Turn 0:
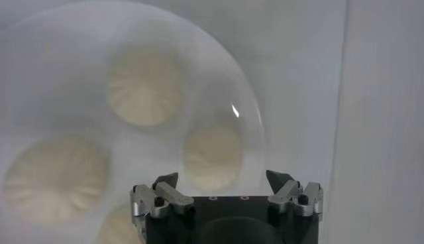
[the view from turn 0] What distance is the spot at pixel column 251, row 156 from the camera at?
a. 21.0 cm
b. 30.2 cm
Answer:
b
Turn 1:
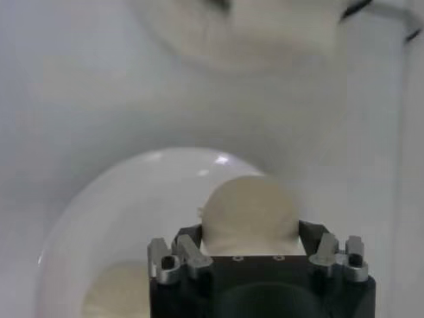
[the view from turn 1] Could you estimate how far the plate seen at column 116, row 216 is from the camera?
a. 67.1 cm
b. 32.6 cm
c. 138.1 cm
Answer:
b
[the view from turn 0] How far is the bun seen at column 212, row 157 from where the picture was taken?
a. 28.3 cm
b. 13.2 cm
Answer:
a
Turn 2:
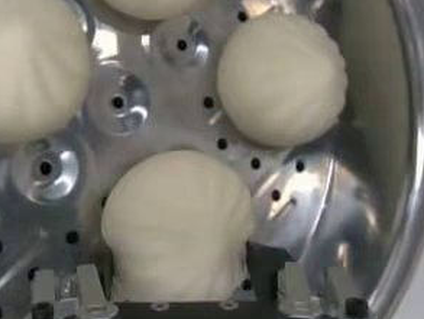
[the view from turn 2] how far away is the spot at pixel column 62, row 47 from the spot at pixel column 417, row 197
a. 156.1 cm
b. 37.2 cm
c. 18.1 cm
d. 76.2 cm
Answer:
c
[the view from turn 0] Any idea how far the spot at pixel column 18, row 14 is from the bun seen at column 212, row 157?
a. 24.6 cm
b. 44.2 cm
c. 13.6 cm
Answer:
a
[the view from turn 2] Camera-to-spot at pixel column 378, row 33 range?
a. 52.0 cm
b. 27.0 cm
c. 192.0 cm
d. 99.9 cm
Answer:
b
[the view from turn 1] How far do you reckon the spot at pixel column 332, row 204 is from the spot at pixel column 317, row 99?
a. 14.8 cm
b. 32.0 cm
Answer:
a
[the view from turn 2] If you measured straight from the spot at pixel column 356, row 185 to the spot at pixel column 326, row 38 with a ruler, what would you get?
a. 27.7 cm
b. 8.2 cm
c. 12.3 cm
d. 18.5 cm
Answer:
b
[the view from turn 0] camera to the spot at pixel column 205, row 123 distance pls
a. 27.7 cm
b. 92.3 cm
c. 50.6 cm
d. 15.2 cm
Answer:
a
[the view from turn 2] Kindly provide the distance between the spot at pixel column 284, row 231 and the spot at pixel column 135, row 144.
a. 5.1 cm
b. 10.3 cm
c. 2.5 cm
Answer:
b
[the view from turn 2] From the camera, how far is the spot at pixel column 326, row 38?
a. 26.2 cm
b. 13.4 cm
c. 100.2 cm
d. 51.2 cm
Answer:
a
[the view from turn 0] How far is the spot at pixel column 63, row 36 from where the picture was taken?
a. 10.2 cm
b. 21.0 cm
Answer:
b
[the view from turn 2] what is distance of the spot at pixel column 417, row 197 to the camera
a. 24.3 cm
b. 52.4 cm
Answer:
a
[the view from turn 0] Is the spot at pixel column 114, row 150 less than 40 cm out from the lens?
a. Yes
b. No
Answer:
a
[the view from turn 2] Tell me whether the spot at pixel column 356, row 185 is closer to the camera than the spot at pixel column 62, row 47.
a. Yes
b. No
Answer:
b
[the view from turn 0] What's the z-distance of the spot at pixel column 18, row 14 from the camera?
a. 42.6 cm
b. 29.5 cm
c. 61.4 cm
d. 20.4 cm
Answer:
d
